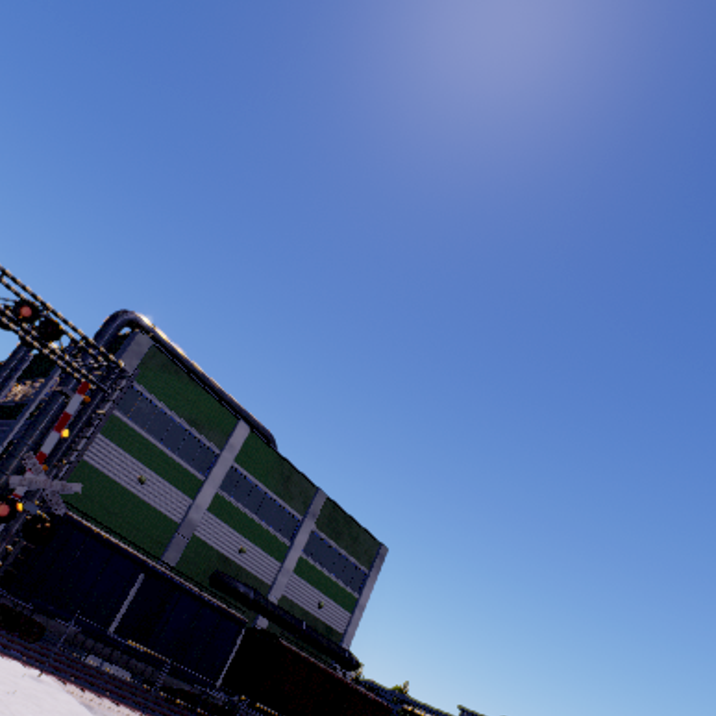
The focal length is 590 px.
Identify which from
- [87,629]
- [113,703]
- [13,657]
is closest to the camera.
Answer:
[13,657]

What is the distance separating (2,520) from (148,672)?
13.4 meters

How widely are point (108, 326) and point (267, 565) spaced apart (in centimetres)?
1709

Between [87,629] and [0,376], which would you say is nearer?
[87,629]

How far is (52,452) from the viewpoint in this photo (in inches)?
650

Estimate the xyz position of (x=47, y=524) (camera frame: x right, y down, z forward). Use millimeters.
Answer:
(-8284, 4509, 14609)

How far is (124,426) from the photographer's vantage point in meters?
29.0

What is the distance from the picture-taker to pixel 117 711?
17940mm

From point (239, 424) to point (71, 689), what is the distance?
18274 mm

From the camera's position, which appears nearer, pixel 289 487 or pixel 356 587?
pixel 289 487

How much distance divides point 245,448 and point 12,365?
17.7m

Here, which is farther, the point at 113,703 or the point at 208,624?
the point at 208,624

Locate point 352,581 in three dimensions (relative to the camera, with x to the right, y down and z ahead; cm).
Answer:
(-54, 1621, 4088)

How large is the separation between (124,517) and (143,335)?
939 cm

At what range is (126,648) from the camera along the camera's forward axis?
2264cm

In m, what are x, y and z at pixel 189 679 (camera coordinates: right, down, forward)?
(-7.64, 14.68, 24.83)

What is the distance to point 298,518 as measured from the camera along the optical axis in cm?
3738

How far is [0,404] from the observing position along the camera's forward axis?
37709 mm

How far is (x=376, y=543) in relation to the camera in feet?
141

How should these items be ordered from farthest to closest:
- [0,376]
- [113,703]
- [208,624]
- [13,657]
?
[0,376]
[208,624]
[113,703]
[13,657]

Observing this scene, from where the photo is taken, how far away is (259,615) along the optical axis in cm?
3410

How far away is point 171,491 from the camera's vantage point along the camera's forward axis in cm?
3061

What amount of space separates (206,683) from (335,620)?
1509 centimetres
